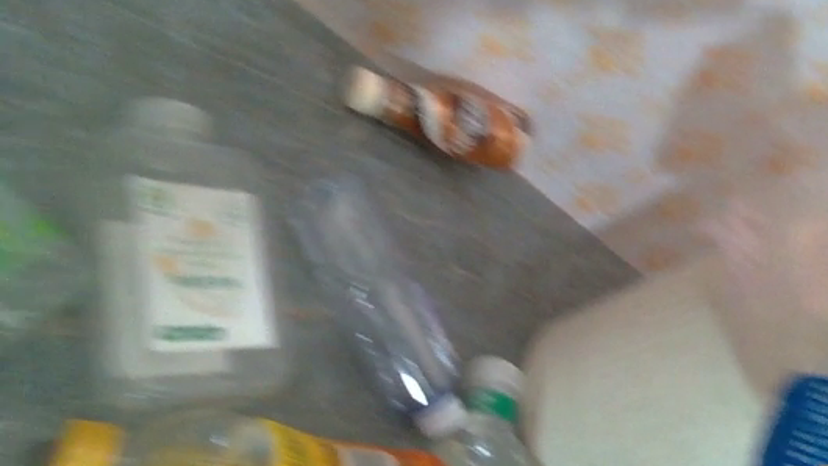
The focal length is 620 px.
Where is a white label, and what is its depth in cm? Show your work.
Position in the image: (203, 269)
Edges: (194, 186), (212, 349)
Apparent span = sqrt((212 - 194)^2 + (349 - 186)^2) = 164 px
Actual span ≈ 8.5 cm
Depth = focal length * actual span / apparent span = 620 * 8.5 / 164 = 32.1 cm
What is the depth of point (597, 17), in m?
0.493
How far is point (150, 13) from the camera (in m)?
0.385
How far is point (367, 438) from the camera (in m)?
0.402
